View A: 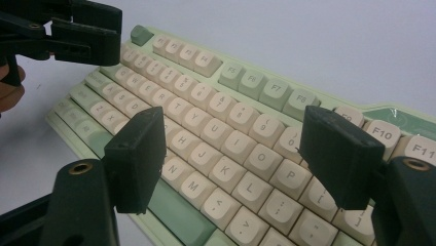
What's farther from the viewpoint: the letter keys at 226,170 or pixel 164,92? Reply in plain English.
Pixel 164,92, by depth.
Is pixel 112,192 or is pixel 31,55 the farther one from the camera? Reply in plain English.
That's pixel 31,55.
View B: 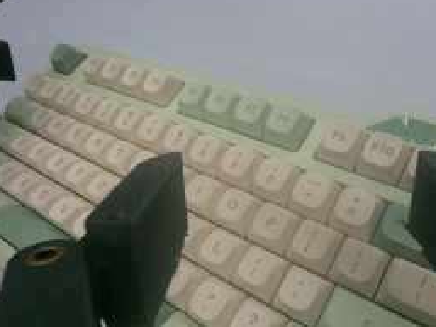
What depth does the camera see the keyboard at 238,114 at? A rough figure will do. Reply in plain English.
I'd say 180 mm.
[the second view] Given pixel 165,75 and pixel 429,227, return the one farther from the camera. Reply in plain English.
It would be pixel 165,75.
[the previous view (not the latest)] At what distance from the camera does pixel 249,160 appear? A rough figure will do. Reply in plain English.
Around 135 mm.
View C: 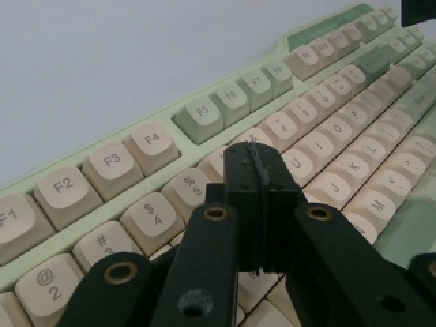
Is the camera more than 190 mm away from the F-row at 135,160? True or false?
False.
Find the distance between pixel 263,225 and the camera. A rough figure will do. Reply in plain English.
I'd say 77 mm.
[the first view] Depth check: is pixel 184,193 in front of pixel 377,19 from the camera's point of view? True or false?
True.
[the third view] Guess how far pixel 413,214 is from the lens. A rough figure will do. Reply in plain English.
Looks like 134 mm.
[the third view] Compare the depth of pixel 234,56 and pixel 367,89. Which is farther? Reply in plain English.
Pixel 234,56 is more distant.
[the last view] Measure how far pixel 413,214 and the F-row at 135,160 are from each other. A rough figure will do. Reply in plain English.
It comes to 126 mm.
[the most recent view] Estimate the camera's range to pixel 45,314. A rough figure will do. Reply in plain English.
I'd say 83 mm.
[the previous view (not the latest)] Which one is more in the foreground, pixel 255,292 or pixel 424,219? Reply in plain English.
Pixel 424,219 is nearer.
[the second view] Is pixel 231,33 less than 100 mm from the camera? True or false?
False.
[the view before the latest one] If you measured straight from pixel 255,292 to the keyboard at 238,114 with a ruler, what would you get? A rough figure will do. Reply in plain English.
They're about 85 mm apart.
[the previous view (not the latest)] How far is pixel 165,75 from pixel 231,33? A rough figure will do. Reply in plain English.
Looks like 100 mm.
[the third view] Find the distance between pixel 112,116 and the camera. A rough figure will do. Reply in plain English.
Around 176 mm.
